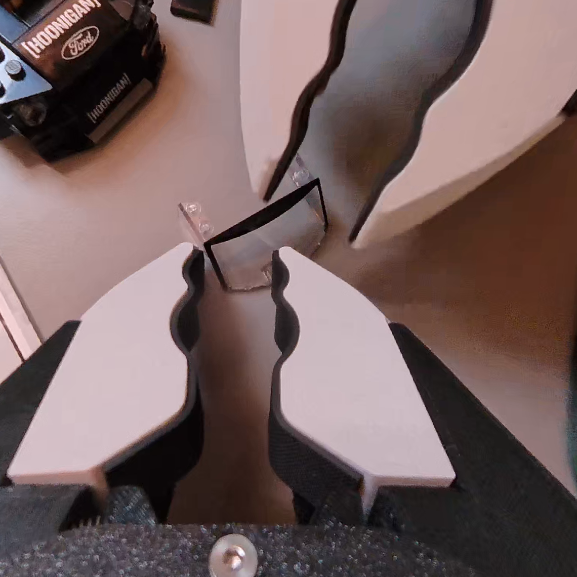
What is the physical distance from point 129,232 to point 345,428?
106 millimetres

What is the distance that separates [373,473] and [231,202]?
11.2cm

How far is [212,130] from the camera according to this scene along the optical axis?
15.5cm

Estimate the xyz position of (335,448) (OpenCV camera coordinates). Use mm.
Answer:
(7, 26, 69)

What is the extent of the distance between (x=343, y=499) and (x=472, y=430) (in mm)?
28

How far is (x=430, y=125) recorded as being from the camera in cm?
9.7

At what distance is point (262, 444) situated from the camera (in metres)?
0.143

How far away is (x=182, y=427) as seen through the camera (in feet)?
0.226

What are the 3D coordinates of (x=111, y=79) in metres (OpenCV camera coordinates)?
(-0.063, -0.074, 0.135)

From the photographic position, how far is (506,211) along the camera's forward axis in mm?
184

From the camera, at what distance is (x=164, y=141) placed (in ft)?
0.491

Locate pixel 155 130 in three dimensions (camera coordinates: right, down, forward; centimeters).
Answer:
(-5.2, -6.1, 14.9)

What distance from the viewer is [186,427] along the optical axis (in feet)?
0.228

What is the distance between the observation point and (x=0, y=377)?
12.1 cm

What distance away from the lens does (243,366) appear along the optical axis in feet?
0.477
